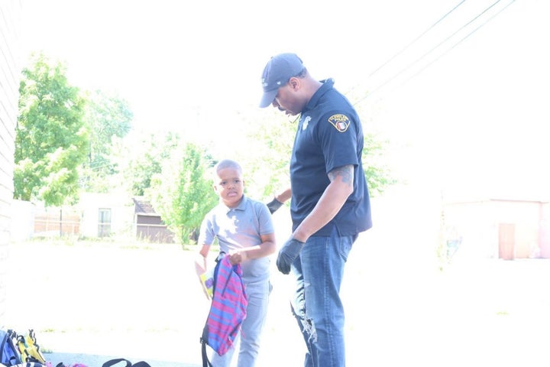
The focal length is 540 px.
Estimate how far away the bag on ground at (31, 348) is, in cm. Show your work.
Edge pixels: (29, 329), (43, 364)
Physical size ≈ 24.8 cm
Size in the image = √((43 - 29)² + (364 - 329)²) = 38 px
Depth = focal length × physical size / size in the image = 540 × 24.8 / 38 = 352.4 cm
